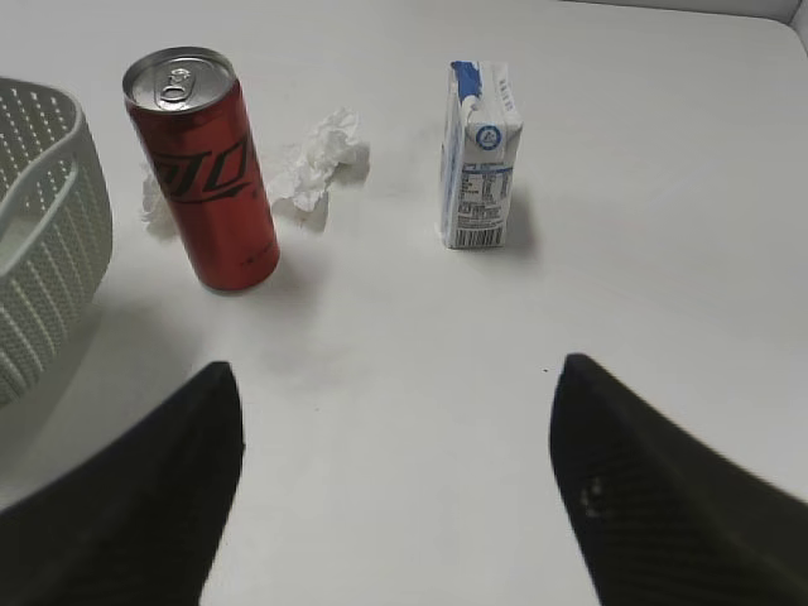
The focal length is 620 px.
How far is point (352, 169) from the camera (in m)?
0.468
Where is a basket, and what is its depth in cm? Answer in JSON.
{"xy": [54, 224], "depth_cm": 27.8}
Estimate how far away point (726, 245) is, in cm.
42.5
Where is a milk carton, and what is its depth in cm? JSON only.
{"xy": [484, 120], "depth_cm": 34.3}
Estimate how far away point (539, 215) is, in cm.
44.1
